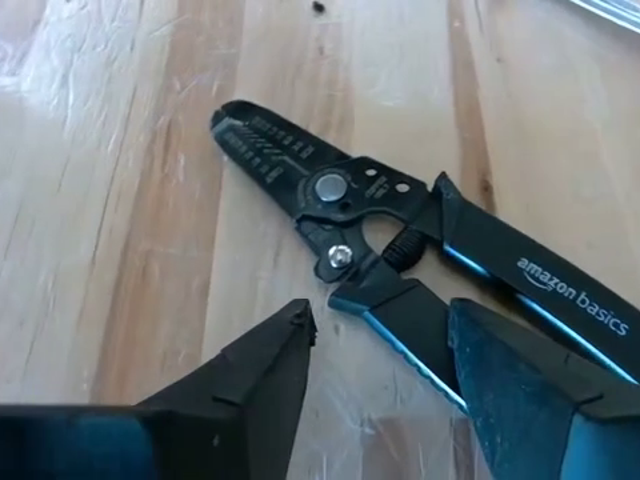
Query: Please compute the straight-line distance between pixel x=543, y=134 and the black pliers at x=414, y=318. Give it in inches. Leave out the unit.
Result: 2.8
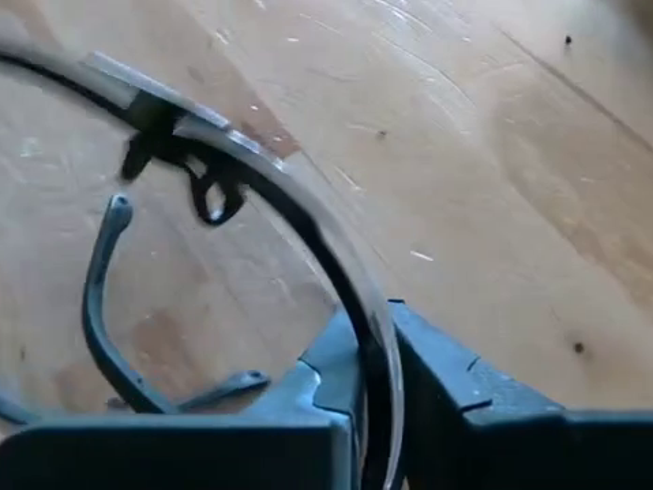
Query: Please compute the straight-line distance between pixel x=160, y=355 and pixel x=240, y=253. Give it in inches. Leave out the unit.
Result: 1.3
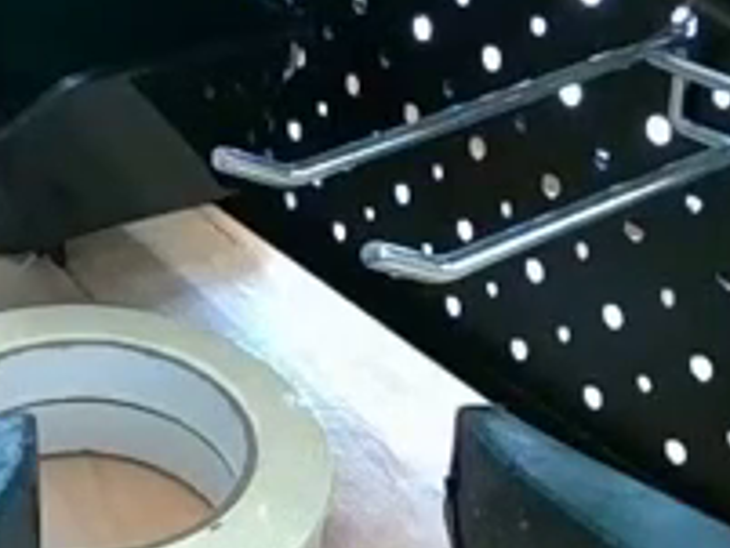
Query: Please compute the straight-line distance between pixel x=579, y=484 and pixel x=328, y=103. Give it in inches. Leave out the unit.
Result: 11.2
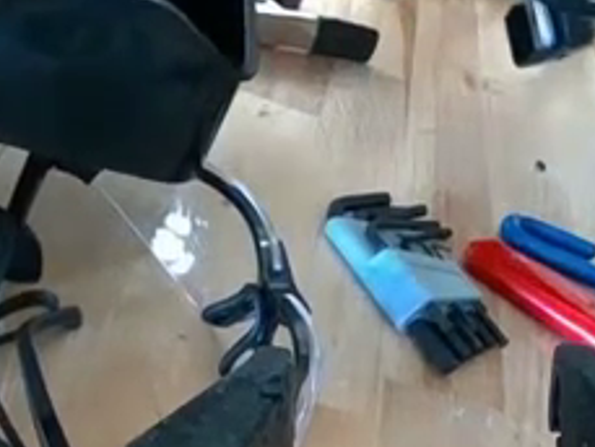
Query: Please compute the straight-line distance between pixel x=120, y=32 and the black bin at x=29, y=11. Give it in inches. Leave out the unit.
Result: 0.8
